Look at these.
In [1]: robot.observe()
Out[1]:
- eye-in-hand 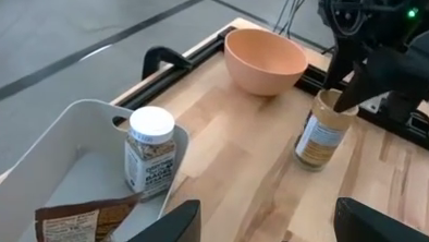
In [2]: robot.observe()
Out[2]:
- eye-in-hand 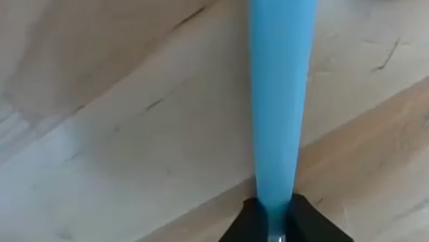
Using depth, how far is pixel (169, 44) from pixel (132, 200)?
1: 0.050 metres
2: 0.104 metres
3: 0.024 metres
1: 0.050 metres

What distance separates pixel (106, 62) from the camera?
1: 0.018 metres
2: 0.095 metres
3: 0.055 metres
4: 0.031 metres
2: 0.095 metres

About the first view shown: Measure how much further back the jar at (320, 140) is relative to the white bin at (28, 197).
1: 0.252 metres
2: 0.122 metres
2: 0.122 metres

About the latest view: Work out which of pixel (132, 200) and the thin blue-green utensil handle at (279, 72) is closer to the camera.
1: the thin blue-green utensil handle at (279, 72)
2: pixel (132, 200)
1: the thin blue-green utensil handle at (279, 72)

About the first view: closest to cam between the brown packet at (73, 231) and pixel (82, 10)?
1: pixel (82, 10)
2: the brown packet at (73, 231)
2: the brown packet at (73, 231)

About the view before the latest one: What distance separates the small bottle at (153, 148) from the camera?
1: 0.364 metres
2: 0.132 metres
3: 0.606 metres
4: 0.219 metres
1: 0.364 metres

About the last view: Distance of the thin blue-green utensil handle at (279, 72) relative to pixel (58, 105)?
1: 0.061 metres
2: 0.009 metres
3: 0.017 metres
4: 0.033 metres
1: 0.061 metres

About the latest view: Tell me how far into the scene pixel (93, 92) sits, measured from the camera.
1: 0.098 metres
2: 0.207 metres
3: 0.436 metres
1: 0.098 metres

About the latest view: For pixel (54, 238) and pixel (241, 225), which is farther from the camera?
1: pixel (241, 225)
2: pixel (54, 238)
2: pixel (54, 238)

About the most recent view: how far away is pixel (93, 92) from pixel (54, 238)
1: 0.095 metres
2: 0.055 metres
2: 0.055 metres

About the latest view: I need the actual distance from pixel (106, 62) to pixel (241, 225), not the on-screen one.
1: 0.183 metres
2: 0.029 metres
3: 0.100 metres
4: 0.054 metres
4: 0.054 metres

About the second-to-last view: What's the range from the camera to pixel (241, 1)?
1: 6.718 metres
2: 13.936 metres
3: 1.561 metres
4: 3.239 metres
4: 3.239 metres

